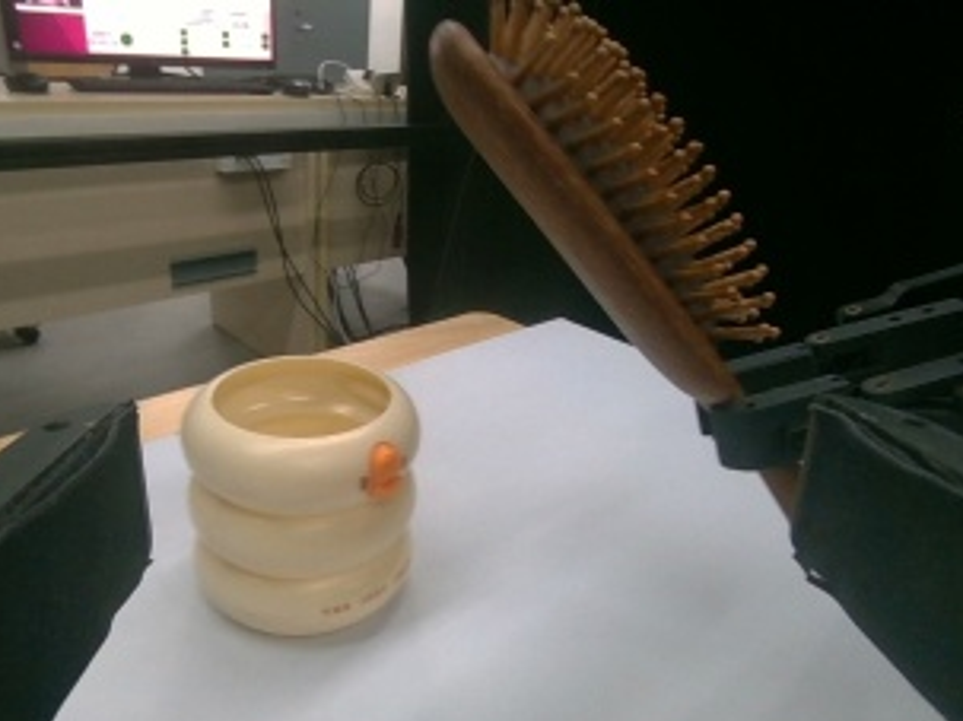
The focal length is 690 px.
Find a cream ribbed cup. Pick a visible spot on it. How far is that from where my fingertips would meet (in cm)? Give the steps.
Where the fingertips would meet: at (457, 427), depth ≈ 11.4 cm
Cream ribbed cup: at (300, 493), depth ≈ 26.6 cm
Ahead = object depth − fingertip depth = 26.6 − 11.4 = 15.2 cm
Right of the fingertips ≈ -4.7 cm
Down from the fingertips ≈ 3.6 cm
Total distance = √(ahead² + right² + down²) = √(15.2² + (-4.7)² + 3.6²) = 16.3 cm
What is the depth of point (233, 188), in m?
1.519
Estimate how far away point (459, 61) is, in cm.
17.1
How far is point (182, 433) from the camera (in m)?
0.287
